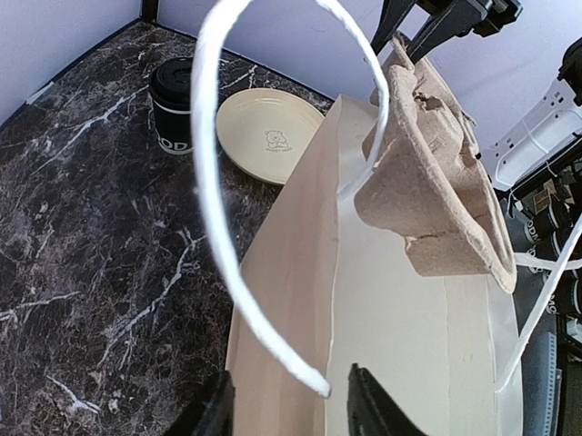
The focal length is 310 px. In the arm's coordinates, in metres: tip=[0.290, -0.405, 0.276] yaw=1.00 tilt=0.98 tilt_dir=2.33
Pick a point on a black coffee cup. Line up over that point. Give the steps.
Black coffee cup: at (170, 77)
Where the gripper would land: (211, 380)
Offset right in the image ≈ -0.097 m
Offset up in the image ≈ 0.305 m
Image right, in the arm's axes = (cos(yaw), sin(yaw)) = (cos(1.00), sin(1.00)) = (0.540, 0.841)
Image up, in the arm's axes = (-sin(yaw), cos(yaw)) = (-0.841, 0.540)
Move = offset right * image right + offset up * image up = -0.097 * (0.540, 0.841) + 0.305 * (-0.841, 0.540) = (-0.309, 0.083) m
Goal = tip + move = (0.290, -0.405) + (-0.309, 0.083) = (-0.019, -0.322) m
Distance to move = sqrt((-0.309)^2 + 0.083^2) = 0.320 m
Lined up already (within 0.02 m)? 0.320 >= 0.02, so no
